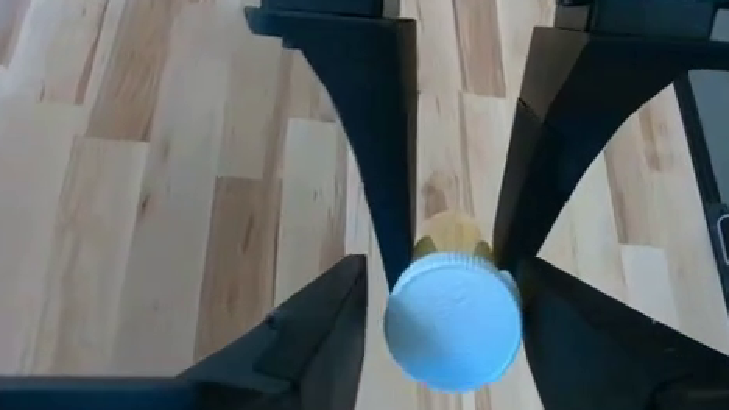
which farther the spot at (52, 309) vs the spot at (362, 295)	the spot at (52, 309)
closest to lens, the spot at (243, 125) or the spot at (547, 197)	the spot at (547, 197)
proximity winner the spot at (88, 134) vs the spot at (474, 259)	the spot at (474, 259)
d(the spot at (295, 137), the spot at (243, 125))	36 mm
the spot at (295, 137) observed depth	365 mm
3D distance between the spot at (547, 197) and the spot at (474, 259)	31 mm
spatial distance the spot at (88, 134) to the spot at (362, 295)	307 mm
